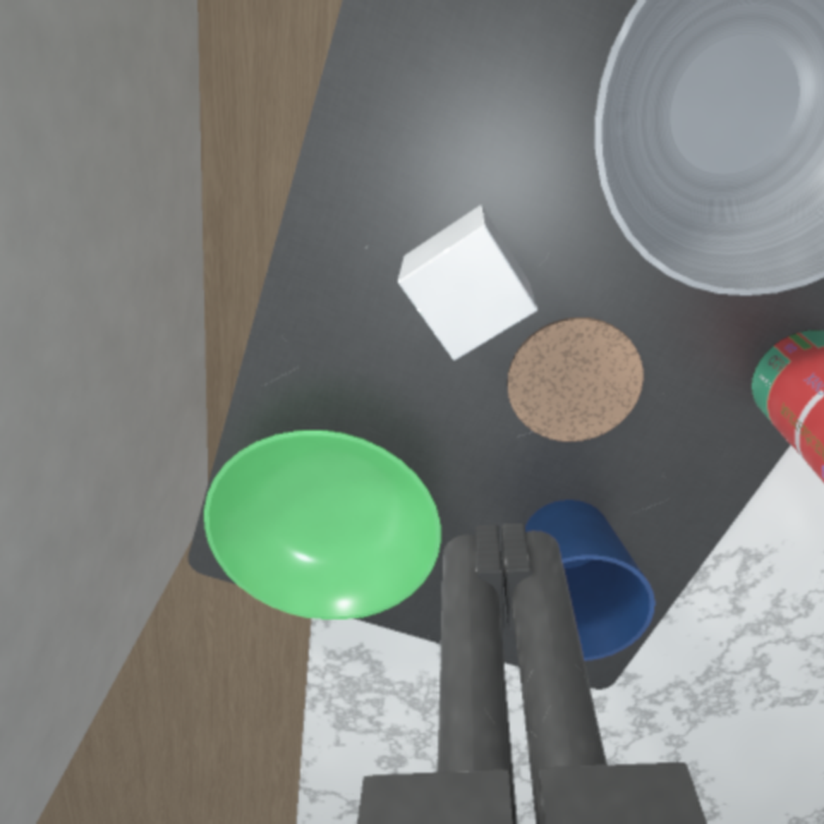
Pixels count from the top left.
Along the gripper's pointing direction, how far is the fingertip plane from the cube in millimeters? Tell me briefly.
Answer: Something like 219 mm.
Fingertips to the bowl at x=778, y=131, what's the distance in millimeters? Tell me briefly.
Answer: I estimate 325 mm.
Seen from my wrist camera, is the cup above or below my line, and how far in millimeters? Tell me briefly.
Answer: 225 mm down.
Are you pointing at the coaster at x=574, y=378 closely enough that the miss is under 50 mm? Return a boolean.
Answer: false
camera view, up or down, to get the fingers pointed at the point at x=577, y=242
Tell me briefly.
Answer: The gripper should go up.
From this vantage point, how far off is the bowl at x=321, y=526 in millimeters? Tell me briefly.
Answer: It's roughly 500 mm from the lens.
